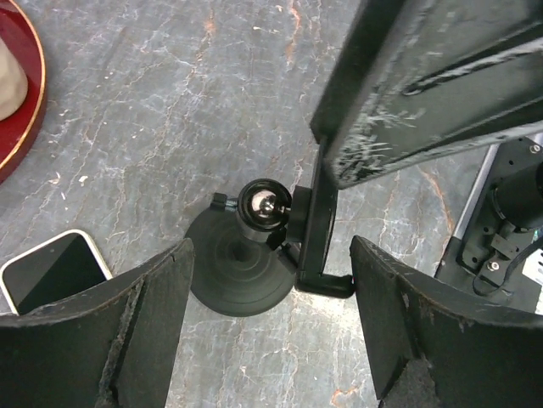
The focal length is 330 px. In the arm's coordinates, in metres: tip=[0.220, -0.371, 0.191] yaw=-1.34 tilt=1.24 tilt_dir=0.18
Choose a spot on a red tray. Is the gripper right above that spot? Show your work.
Red tray: at (19, 129)
Going straight down, the gripper lands at: (270, 250)
Gap right in the picture ≈ -0.224 m
Gap up in the picture ≈ 0.144 m
Picture right, in the arm's axes = (cos(yaw), sin(yaw)) = (cos(-1.34), sin(-1.34)) = (0.229, -0.973)
Picture up, in the arm's axes = (-sin(yaw), cos(yaw)) = (0.973, 0.229)
Move = gap right × picture right + gap up × picture up = -0.224 × (0.229, -0.973) + 0.144 × (0.973, 0.229) = (0.089, 0.251) m
New position = tip + move = (0.220, -0.371) + (0.089, 0.251) = (0.309, -0.120) m
Length of the move = √(0.089² + 0.251²) = 0.266 m
Lined up (within 0.02 m)? 0.266 ≥ 0.02, so no
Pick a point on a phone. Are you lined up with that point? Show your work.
Phone: at (64, 265)
Going straight down, the gripper lands at: (270, 250)
Gap right in the picture ≈ -0.160 m
Gap up in the picture ≈ 0.016 m, after correcting for the viewing angle (in raw pixels, the point is below the landing spot)
Picture right, in the arm's axes = (cos(yaw), sin(yaw)) = (cos(-1.34), sin(-1.34)) = (0.229, -0.973)
Picture up, in the arm's axes = (-sin(yaw), cos(yaw)) = (0.973, 0.229)
Move = gap right × picture right + gap up × picture up = -0.160 × (0.229, -0.973) + 0.016 × (0.973, 0.229) = (-0.021, 0.159) m
New position = tip + move = (0.220, -0.371) + (-0.021, 0.159) = (0.199, -0.212) m
Length of the move = √((-0.021)² + 0.159²) = 0.160 m
Lined up (within 0.02 m)? 0.160 ≥ 0.02, so no
